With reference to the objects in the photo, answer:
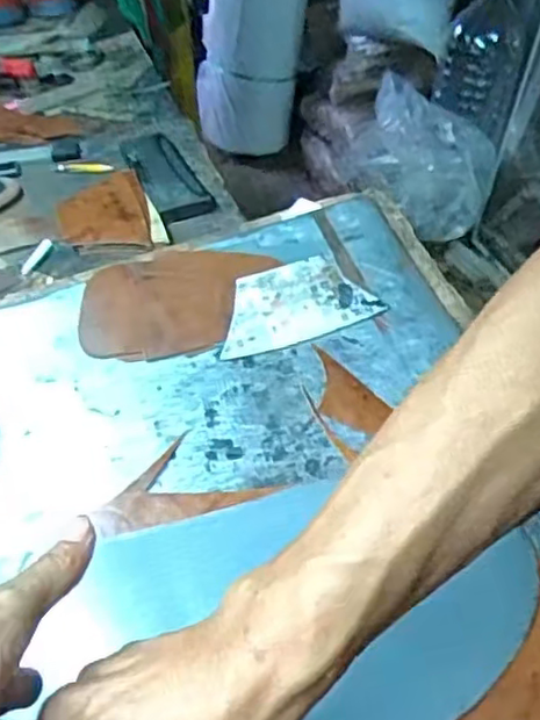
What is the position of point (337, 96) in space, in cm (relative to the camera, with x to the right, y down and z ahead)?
(18.7, -72.9, 202.6)

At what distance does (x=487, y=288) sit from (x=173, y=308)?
1.439 metres

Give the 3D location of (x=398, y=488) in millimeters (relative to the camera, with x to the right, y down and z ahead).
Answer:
(49, 48, 285)

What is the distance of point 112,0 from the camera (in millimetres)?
1087

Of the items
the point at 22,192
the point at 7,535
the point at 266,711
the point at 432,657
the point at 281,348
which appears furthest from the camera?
the point at 22,192

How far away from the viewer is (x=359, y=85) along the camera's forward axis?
75.68 inches

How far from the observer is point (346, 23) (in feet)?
6.188

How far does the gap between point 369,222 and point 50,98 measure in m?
0.520

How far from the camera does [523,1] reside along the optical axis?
1.662m

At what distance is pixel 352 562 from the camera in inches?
10.94

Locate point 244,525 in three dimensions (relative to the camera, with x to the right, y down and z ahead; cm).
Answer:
(-1.5, 9.8, 45.3)

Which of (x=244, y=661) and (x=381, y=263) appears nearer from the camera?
(x=244, y=661)

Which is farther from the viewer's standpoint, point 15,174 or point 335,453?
point 15,174

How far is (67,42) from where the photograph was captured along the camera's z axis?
40.37 inches

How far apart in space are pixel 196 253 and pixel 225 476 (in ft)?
0.677

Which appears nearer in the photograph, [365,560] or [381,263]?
[365,560]

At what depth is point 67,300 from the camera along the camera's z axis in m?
0.586

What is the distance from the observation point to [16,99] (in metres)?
0.911

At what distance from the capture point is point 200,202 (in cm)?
69.4

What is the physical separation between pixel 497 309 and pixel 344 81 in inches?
71.86

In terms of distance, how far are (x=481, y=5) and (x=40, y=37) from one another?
1122 mm

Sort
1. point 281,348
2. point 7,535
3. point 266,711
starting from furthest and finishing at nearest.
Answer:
point 281,348 > point 7,535 > point 266,711

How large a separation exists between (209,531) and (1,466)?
0.146 metres
